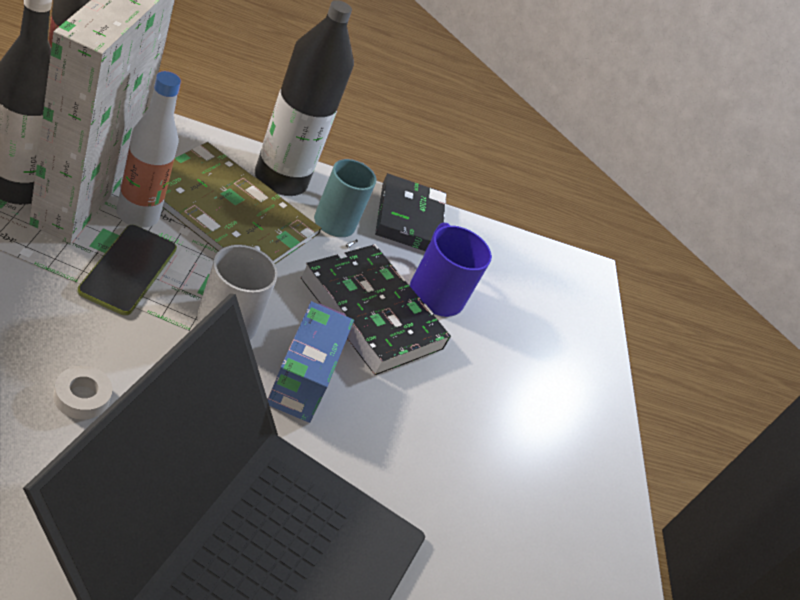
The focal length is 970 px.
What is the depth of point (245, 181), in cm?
147.3
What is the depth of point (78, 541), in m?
0.90
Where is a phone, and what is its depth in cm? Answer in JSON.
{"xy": [127, 270], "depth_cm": 127.6}
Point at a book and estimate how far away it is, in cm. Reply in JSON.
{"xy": [376, 308], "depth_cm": 136.2}
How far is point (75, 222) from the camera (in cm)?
126.3
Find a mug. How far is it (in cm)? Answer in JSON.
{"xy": [242, 275], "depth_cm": 128.2}
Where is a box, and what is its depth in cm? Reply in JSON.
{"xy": [409, 212], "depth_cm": 154.7}
